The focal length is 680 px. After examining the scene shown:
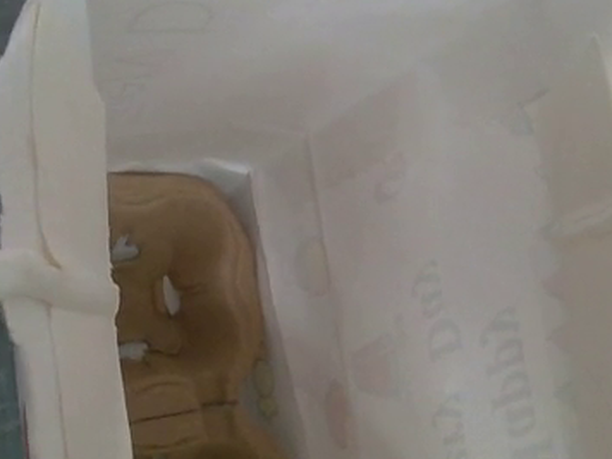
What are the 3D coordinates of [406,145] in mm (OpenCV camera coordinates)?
(28, -24, 194)

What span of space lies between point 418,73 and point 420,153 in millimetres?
22

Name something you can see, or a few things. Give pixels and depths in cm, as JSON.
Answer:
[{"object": "bag", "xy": [442, 97], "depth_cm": 18.0}]

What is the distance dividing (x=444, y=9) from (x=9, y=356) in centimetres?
25.1

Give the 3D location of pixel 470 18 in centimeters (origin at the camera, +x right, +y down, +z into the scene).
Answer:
(3.8, -4.9, 16.0)

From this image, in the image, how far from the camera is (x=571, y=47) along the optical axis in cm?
14.8

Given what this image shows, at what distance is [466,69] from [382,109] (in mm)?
33

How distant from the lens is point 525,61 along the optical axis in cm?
15.8

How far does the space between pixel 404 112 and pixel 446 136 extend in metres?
0.016

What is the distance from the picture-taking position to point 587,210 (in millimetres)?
145

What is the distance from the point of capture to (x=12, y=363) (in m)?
0.308

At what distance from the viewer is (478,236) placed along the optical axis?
17.7cm

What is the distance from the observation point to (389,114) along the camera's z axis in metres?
0.196

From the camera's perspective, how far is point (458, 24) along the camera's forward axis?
0.163 m

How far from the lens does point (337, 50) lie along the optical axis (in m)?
0.178
